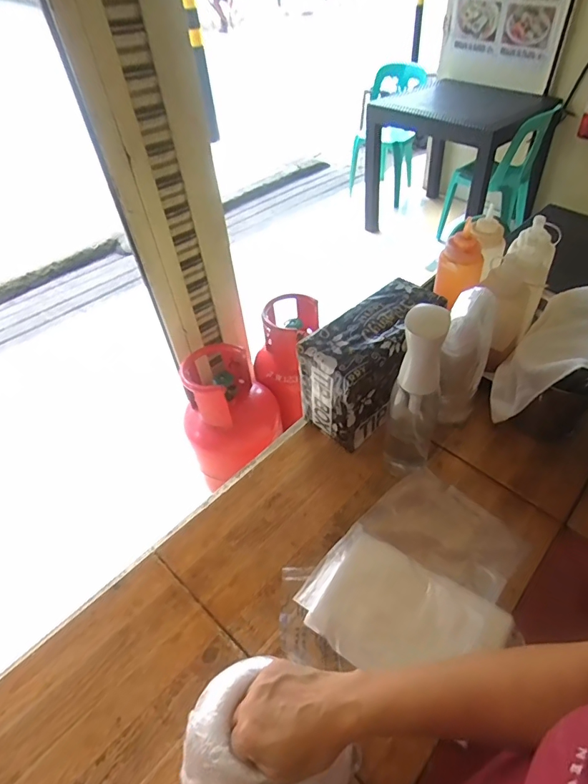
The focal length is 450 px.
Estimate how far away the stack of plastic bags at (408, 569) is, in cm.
56.3
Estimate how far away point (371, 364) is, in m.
0.651
